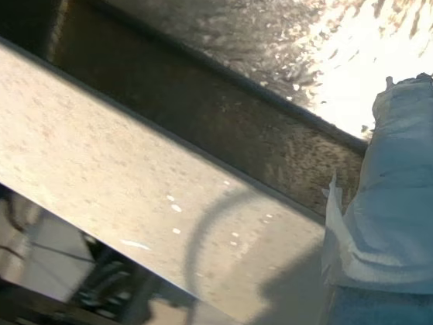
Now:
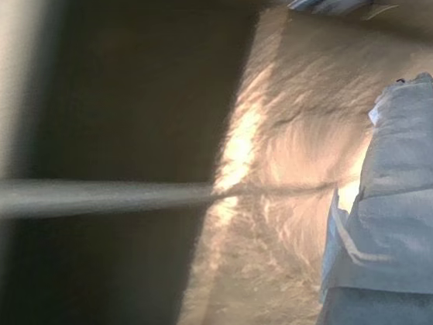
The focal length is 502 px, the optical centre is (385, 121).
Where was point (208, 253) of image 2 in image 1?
out of view
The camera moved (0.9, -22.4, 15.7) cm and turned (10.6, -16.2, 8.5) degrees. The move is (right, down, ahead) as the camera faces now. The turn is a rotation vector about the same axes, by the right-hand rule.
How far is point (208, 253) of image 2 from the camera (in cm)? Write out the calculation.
Match in image 1: out of view, so can't triangulate
Depth ~ 53.0 cm
